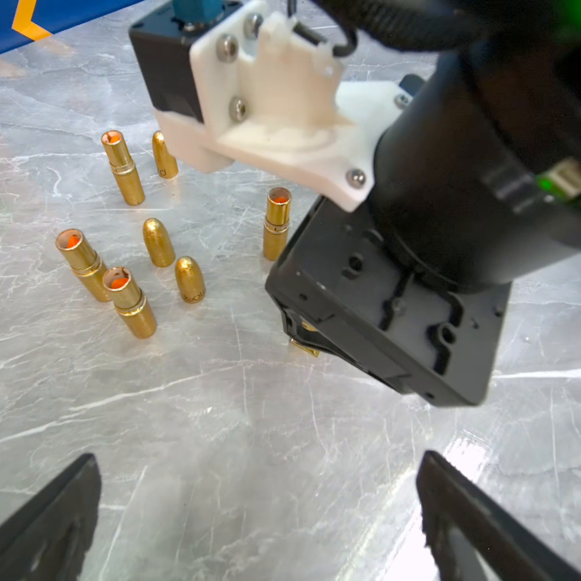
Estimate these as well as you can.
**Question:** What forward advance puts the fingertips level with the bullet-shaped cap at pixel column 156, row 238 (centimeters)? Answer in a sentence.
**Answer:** The bullet-shaped cap at pixel column 156, row 238 lies ahead of the gripper tips, along the gripper axis, by 16.4 centimeters.

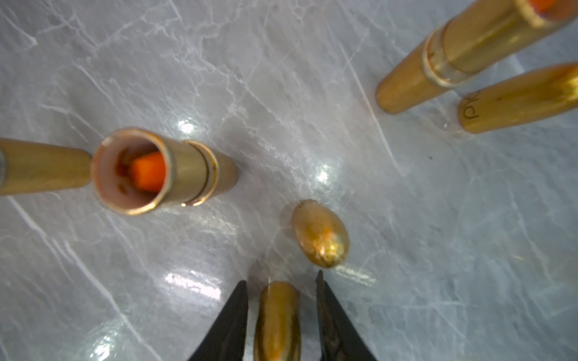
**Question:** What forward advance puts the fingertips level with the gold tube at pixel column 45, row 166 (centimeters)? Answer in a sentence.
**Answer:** The gold tube at pixel column 45, row 166 lies ahead of the gripper tips, along the gripper axis, by 0.8 centimeters.

